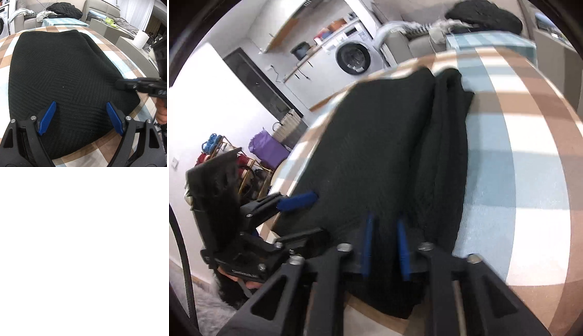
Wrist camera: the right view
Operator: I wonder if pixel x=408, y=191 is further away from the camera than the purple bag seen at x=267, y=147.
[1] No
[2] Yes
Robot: 1
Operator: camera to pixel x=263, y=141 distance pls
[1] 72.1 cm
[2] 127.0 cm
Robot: 2
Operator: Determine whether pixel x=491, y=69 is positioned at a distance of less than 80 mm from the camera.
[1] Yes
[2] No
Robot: 2
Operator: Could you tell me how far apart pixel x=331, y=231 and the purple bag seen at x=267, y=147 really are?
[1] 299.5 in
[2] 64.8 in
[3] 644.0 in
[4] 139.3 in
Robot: 2
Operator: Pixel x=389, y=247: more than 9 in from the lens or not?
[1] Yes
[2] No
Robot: 2
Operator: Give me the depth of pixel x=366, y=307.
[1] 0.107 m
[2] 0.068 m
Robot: 1
